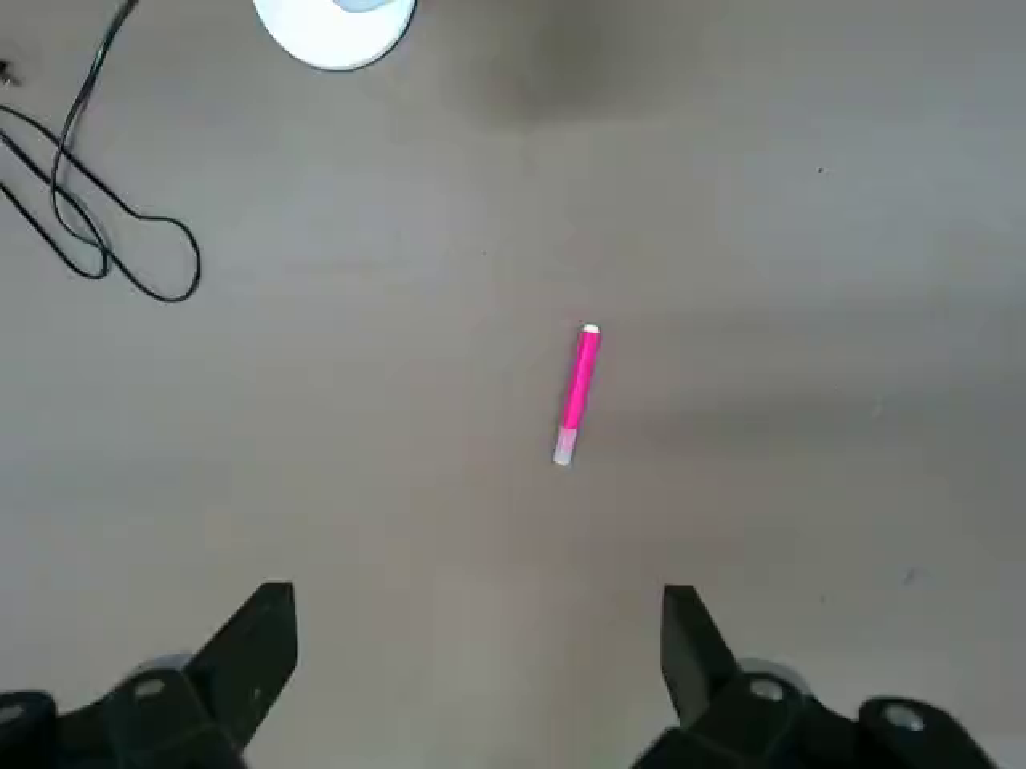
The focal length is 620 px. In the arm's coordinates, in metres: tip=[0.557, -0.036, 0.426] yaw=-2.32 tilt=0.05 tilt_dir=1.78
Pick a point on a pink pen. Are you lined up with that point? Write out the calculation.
Pink pen: pixel (589, 335)
Spot straight below the gripper: (526, 372)
Offset right in the image: about 0.056 m
Offset up in the image: about 0.035 m
Image right, in the arm's axes = (cos(yaw), sin(yaw)) = (cos(-2.32), sin(-2.32)) = (-0.681, -0.732)
Image up, in the arm's axes = (-sin(yaw), cos(yaw)) = (0.732, -0.681)
Move = offset right * image right + offset up * image up = 0.056 * (-0.681, -0.732) + 0.035 * (0.732, -0.681) = (-0.013, -0.065) m
Goal = tip + move = (0.557, -0.036) + (-0.013, -0.065) = (0.544, -0.101) m
Length of the move = sqrt((-0.013)^2 + (-0.065)^2) = 0.066 m
Lined up (within 0.02 m)? 0.066 >= 0.02, so no
